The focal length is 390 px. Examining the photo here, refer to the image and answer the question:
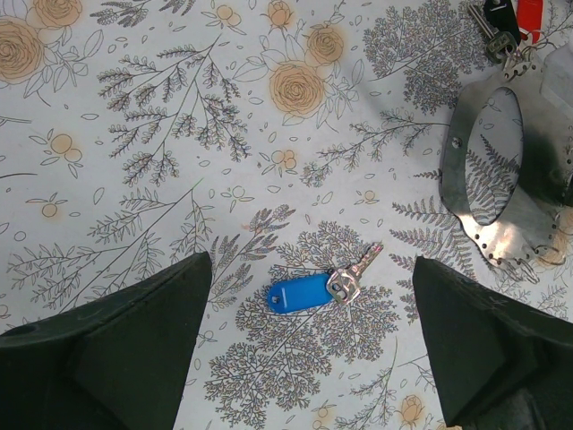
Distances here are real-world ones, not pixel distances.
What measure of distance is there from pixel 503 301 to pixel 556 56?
0.151 metres

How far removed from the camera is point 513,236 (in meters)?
0.296

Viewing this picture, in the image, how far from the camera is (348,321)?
27.3 centimetres

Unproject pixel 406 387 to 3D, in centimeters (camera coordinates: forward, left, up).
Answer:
(27.6, -8.8, -12.7)

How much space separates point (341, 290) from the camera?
0.271 metres

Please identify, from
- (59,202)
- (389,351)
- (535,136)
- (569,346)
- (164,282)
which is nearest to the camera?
(569,346)

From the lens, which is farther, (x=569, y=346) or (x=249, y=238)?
(x=249, y=238)

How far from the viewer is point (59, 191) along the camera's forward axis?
0.824 feet

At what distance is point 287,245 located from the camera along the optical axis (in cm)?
27.0

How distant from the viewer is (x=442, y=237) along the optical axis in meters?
0.287

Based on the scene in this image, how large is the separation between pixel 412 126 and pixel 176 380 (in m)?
0.243

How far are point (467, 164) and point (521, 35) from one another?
0.393 feet

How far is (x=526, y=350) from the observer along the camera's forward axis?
0.067 m

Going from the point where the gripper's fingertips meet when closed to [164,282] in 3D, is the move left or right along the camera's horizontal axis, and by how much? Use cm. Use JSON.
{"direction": "left", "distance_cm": 4.5}

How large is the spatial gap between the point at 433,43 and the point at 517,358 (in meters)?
0.287

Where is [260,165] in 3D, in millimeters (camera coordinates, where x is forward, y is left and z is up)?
(270, 18, 34)

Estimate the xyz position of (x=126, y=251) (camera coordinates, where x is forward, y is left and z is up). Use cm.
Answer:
(25.5, 10.2, -2.3)

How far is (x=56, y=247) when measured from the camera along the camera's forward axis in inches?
9.81

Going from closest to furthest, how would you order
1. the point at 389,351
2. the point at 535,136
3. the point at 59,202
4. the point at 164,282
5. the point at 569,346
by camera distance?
the point at 569,346 < the point at 164,282 < the point at 59,202 < the point at 389,351 < the point at 535,136

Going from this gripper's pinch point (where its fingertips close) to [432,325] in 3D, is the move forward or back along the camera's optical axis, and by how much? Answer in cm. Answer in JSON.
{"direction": "back", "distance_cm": 2.6}

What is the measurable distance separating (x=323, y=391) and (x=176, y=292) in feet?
0.621

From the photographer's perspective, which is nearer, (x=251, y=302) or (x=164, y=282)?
(x=164, y=282)

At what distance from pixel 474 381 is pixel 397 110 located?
0.234 metres

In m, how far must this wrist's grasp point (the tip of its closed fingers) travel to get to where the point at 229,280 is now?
0.126

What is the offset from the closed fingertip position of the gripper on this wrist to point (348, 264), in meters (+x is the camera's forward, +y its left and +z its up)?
(0.126, -0.036, -0.015)

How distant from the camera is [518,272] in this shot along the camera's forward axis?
11.61 inches
